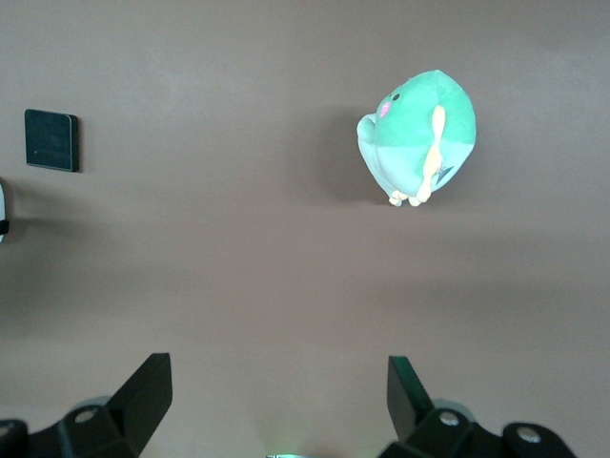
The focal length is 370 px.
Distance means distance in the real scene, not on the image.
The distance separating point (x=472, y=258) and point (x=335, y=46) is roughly 37.1 cm.
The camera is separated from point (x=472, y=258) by 56.3 cm.
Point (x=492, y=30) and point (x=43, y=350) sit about 87.9 cm from each other.
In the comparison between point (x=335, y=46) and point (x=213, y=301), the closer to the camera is point (x=335, y=46).
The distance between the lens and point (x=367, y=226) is 56.3 cm.
